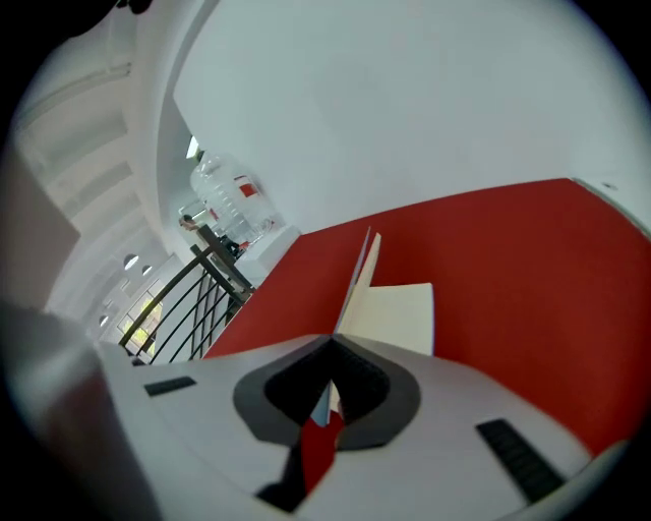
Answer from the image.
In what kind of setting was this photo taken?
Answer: The photo was taken indoors, in a white-walled space with a railing.
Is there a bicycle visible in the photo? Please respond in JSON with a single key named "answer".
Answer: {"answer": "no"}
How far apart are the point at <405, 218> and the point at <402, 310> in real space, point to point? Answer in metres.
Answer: 0.328 m.
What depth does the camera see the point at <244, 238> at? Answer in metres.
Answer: 0.678 m.
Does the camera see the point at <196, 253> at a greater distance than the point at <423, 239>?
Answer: Yes.
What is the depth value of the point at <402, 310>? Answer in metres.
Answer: 0.215 m.
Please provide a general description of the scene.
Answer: The photo is a tilted wide-angle view from a gripper in an indoor space with white walls and a large red surface. Thin, pale, flat pieces stand near the gripper's dark, angular fingertips. A dark railing and a large clear plastic bottle appear in the background on the left.
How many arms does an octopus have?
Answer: An octopus has eight arms.
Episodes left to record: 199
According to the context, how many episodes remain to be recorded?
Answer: 199 episodes
